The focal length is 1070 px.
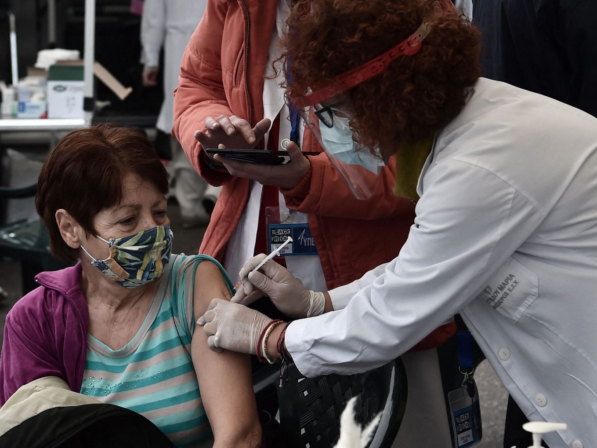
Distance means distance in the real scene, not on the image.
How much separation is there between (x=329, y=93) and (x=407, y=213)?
71cm

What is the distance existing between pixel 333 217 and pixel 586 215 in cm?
73

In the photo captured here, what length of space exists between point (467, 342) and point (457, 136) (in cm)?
65

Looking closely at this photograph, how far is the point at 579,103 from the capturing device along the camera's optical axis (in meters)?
2.10

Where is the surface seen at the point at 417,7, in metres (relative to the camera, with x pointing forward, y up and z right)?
(1.60, 0.32, 0.18)

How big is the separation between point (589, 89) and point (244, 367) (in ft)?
2.80

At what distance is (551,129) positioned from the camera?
1.59 metres

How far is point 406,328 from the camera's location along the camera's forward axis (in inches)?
64.3

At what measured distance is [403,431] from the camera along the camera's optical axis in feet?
7.11

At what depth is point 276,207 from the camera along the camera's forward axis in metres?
2.31

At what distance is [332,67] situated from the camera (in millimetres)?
1559

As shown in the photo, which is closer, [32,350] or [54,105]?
[32,350]

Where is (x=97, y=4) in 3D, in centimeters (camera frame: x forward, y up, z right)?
(773, 159, -146)

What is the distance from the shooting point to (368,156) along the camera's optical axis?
1.77 meters

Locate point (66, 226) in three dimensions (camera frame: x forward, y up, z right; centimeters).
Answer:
(204, 0, -44)

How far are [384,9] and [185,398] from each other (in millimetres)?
819

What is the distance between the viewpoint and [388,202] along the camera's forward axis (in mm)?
2168

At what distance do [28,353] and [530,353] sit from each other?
895mm

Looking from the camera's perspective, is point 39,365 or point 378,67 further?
point 39,365

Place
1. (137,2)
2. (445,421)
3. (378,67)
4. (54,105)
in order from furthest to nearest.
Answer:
(137,2)
(54,105)
(445,421)
(378,67)

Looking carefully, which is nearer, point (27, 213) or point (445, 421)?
point (445, 421)

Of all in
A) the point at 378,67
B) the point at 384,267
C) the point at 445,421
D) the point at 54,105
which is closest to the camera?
the point at 378,67

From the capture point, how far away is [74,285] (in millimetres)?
2045
